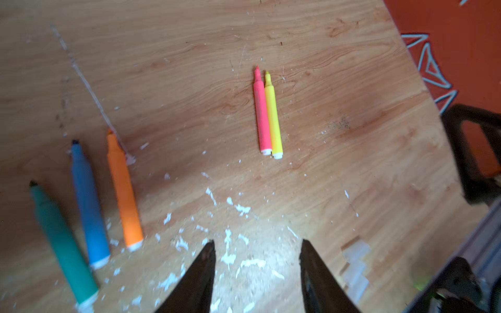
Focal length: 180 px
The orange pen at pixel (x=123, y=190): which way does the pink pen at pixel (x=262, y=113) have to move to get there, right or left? left
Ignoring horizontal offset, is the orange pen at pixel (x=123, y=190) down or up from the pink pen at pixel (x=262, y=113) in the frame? down
